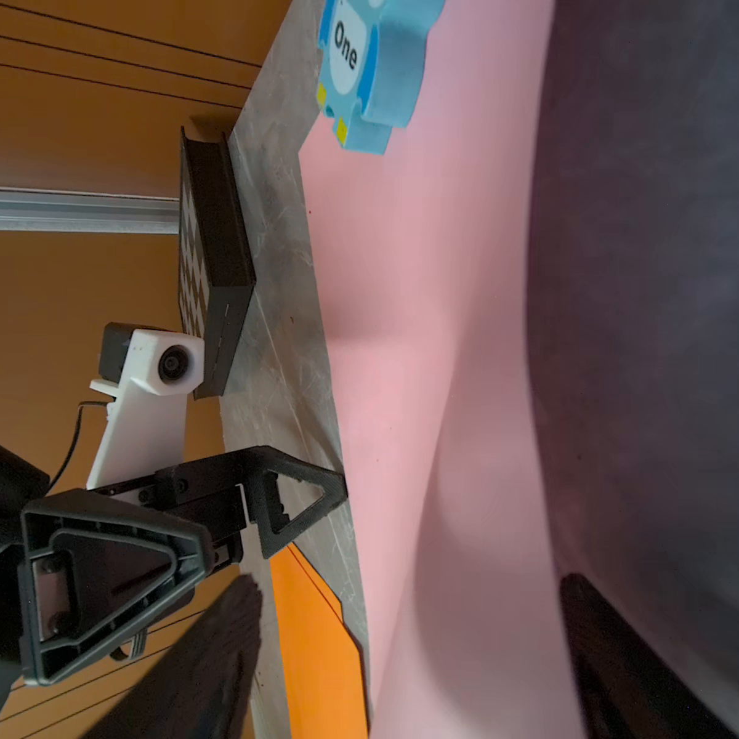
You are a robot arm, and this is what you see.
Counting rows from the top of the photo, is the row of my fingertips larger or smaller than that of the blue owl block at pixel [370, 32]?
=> Larger.
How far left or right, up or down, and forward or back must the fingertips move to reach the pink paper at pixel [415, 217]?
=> 0.1 cm to the right, 6.3 cm up, 10.3 cm forward.
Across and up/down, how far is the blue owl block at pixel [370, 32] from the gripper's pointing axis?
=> 1.4 cm to the left, 11.8 cm up.
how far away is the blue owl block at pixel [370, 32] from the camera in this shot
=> 13.9 cm.
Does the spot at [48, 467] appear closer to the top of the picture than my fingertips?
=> Yes.
